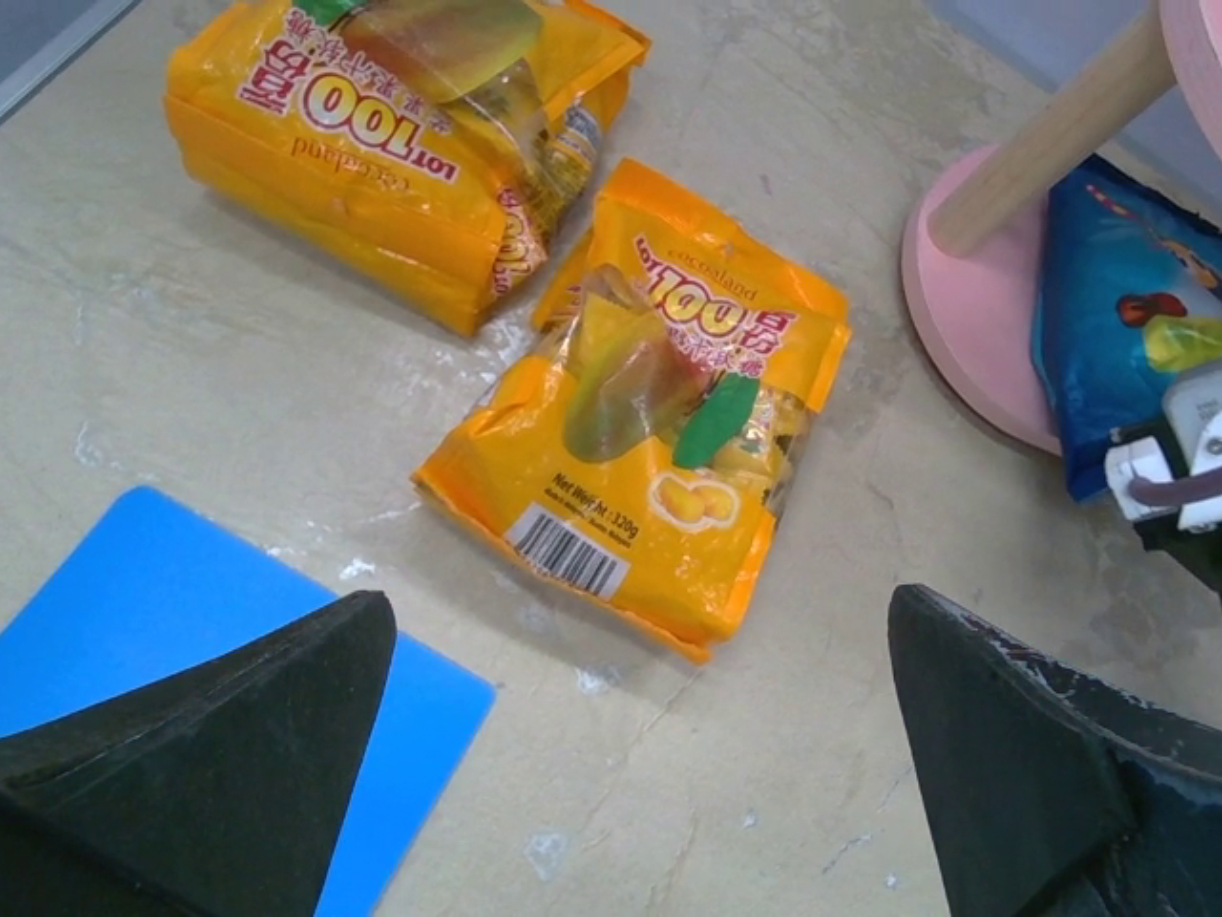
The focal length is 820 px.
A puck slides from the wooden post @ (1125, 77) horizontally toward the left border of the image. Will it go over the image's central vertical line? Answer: Yes.
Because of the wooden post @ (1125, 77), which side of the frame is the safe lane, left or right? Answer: Left.
